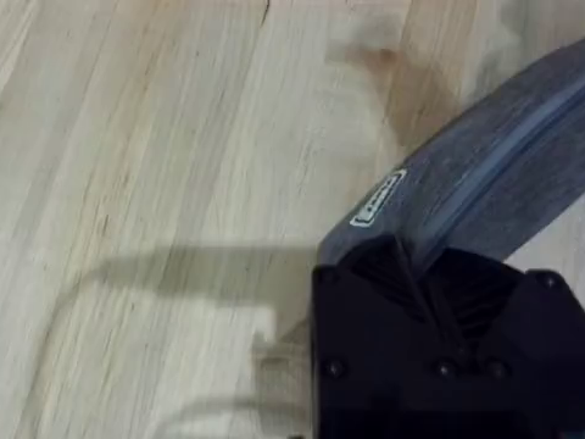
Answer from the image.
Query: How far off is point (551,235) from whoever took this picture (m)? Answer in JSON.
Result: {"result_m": 0.277}
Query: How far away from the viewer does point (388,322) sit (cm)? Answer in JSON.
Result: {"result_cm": 12.9}
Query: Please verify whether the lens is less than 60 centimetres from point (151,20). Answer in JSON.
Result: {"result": true}
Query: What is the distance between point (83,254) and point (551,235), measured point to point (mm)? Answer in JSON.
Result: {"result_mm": 285}
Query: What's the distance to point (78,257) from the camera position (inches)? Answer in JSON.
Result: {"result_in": 10.2}
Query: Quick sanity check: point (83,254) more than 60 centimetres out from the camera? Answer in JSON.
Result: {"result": false}
